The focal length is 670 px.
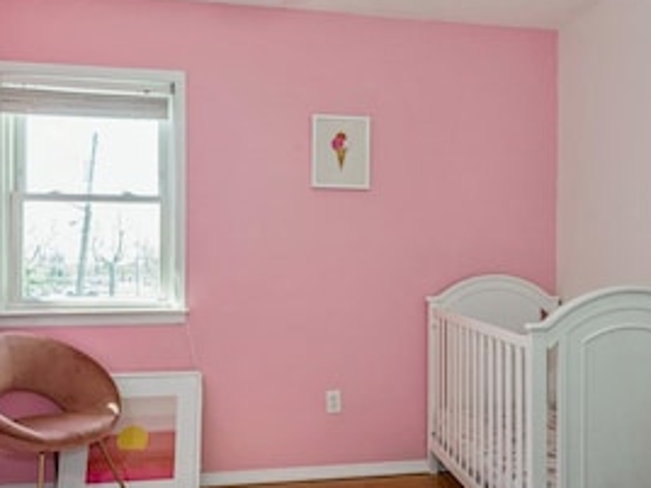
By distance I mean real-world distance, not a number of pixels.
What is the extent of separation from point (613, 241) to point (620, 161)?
380mm

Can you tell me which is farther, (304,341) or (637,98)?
(304,341)

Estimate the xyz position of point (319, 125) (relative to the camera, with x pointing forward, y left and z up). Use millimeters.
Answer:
(3536, 13, 607)

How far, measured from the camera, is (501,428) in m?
2.48

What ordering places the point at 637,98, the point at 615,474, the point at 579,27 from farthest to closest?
the point at 579,27 > the point at 637,98 > the point at 615,474

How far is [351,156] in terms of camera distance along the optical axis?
355cm

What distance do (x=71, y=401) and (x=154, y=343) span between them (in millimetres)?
465

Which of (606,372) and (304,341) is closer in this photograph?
(606,372)

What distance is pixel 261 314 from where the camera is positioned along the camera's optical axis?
3.49 metres

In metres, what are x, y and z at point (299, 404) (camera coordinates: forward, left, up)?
(3.48, 0.12, -0.85)

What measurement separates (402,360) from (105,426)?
152 centimetres

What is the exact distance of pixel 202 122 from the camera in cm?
348

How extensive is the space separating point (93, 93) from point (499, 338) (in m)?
2.30

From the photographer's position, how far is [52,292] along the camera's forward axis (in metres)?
3.45

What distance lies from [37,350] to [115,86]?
1326 millimetres

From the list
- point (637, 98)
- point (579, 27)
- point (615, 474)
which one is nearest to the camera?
point (615, 474)

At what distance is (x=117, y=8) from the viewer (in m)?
3.45

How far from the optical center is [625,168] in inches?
119

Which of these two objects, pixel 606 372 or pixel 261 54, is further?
pixel 261 54

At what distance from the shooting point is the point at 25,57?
339 centimetres

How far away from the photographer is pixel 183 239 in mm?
3441

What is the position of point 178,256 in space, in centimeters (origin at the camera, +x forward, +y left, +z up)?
(344, 72, -7)

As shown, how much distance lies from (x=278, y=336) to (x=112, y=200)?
107cm
